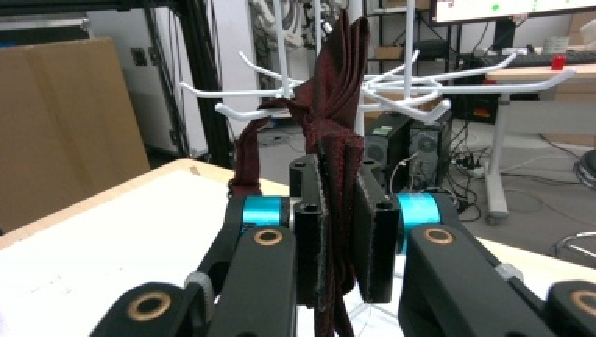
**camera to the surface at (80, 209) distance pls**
From the lens, the surface at (80, 209) is about 575mm away.

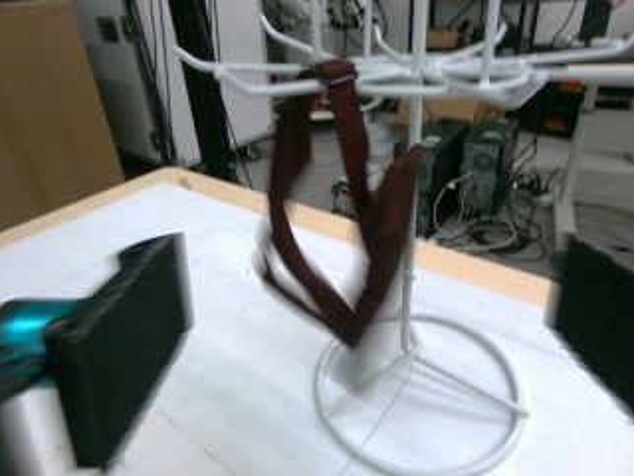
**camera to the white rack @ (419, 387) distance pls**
From the lens, the white rack @ (419, 387) is about 287mm away.

